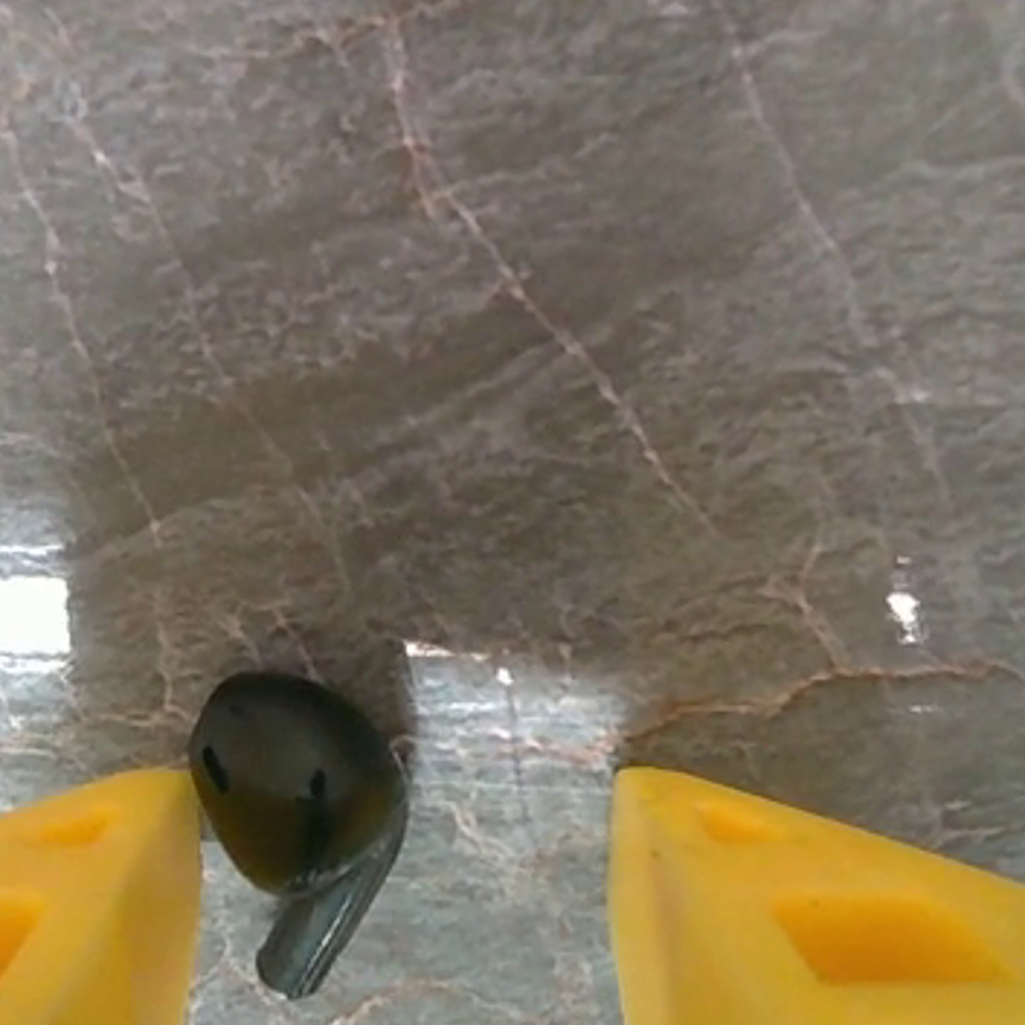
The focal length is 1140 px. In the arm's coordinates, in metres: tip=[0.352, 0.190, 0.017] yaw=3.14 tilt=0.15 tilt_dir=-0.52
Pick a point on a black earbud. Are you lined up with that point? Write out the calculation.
Black earbud: pixel (300, 779)
Spot straight below the gripper: (402, 818)
Error right in the picture ≈ -0.007 m
Error up in the picture ≈ 0.008 m
Picture right, in the arm's axes = (cos(yaw), sin(yaw)) = (cos(3.14), sin(3.14)) = (-1.000, 0.002)
Picture up, in the arm's axes = (-sin(yaw), cos(yaw)) = (-0.002, -1.000)
Move = error right × picture right + error up × picture up = -0.007 × (-1.000, 0.002) + 0.008 × (-0.002, -1.000) = (0.007, -0.008) m
Goal = tip + move = (0.352, 0.190) + (0.007, -0.008) = (0.359, 0.182) m
Distance to move = √(0.007² + (-0.008)²) = 0.011 m
Lined up (within 0.02 m)? 0.011 < 0.02, so yes
